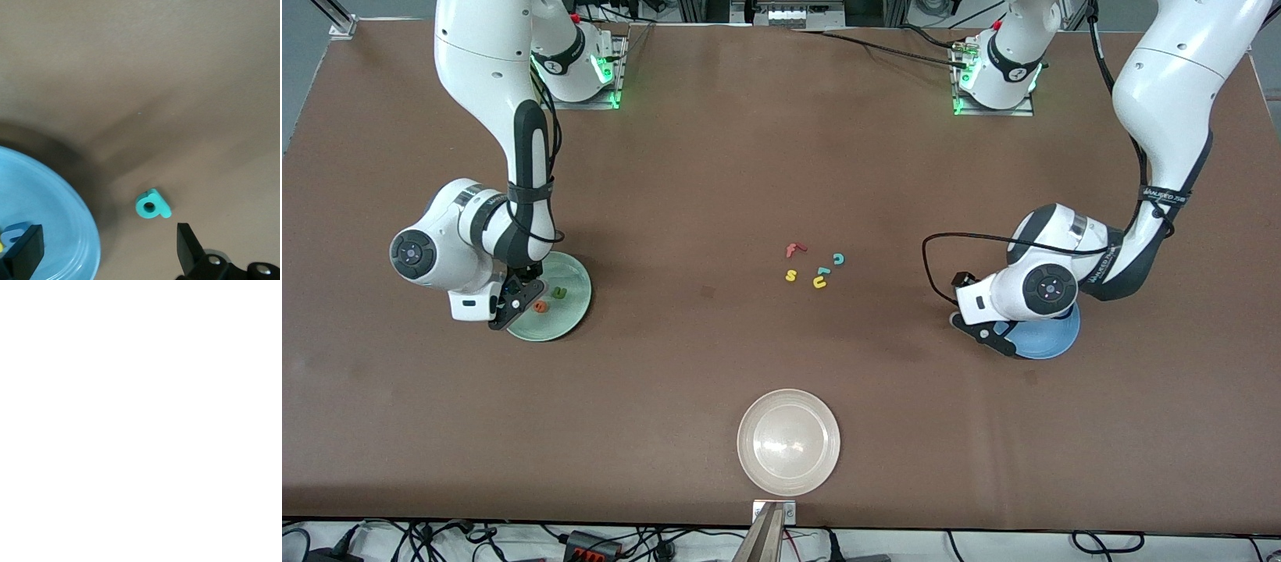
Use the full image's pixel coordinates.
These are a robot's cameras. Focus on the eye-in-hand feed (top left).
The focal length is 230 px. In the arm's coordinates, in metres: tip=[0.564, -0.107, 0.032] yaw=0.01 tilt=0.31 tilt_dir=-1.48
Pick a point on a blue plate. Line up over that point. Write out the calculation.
Blue plate: at (48, 192)
Spot straight below the gripper: (112, 195)
Offset right in the image ~ -0.055 m
Offset up in the image ~ 0.008 m
Image right, in the arm's axes = (cos(yaw), sin(yaw)) = (cos(0.01), sin(0.01)) = (1.000, 0.010)
Image up, in the arm's axes = (-sin(yaw), cos(yaw)) = (-0.010, 1.000)
Move = offset right * image right + offset up * image up = -0.055 * (1.000, 0.010) + 0.008 * (-0.010, 1.000) = (-0.055, 0.007) m
Target = tip + move = (0.564, -0.107) + (-0.055, 0.007) = (0.509, -0.100) m
Length of the move = sqrt((-0.055)**2 + 0.007**2) = 0.055 m
Lined up before the move (within 0.02 m)? 0.055 >= 0.02, so no
